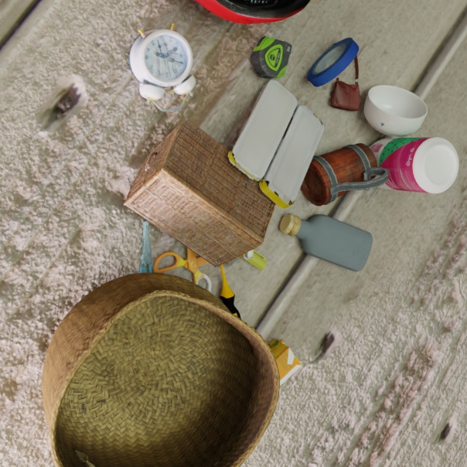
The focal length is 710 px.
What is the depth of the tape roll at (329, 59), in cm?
114.0
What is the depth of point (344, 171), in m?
1.115
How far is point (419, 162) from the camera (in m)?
1.125
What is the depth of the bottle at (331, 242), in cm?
118.4
